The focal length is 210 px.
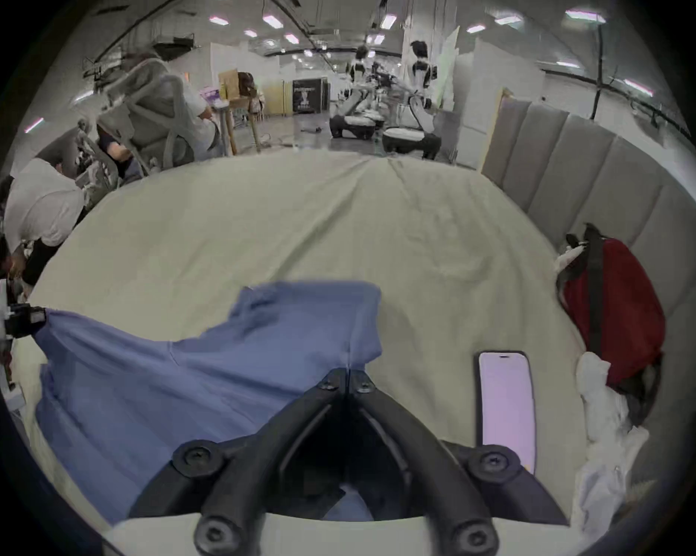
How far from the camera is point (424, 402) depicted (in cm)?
16.9

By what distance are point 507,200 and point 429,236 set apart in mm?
429

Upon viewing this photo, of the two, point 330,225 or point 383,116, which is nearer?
point 330,225

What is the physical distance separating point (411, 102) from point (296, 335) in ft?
8.96

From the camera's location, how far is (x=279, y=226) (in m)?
0.34

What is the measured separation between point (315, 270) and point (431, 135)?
2.58m

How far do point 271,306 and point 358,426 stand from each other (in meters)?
0.16

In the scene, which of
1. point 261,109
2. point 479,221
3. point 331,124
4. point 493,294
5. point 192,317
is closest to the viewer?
point 192,317

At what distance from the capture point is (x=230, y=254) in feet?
0.95

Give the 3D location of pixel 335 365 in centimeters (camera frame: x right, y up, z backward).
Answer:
(-1.0, -7.0, -16.0)

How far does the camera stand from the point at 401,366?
0.19 m

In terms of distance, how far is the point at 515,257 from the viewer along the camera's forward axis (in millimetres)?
318

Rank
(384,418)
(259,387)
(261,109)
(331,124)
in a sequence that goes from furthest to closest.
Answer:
(331,124)
(261,109)
(259,387)
(384,418)

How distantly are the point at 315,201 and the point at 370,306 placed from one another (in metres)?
0.27

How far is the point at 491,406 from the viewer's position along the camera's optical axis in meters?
0.15

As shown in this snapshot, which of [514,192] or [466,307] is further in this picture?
[514,192]

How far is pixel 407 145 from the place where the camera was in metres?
2.06

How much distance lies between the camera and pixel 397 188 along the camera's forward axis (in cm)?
46.2

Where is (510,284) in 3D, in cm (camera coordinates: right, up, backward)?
(25.7, -0.9, -27.1)

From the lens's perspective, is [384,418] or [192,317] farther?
[192,317]

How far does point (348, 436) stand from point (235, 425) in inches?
4.53

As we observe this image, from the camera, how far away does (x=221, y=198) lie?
41.6cm

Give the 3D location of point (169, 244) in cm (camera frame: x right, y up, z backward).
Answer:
(-33.5, 6.5, -30.4)
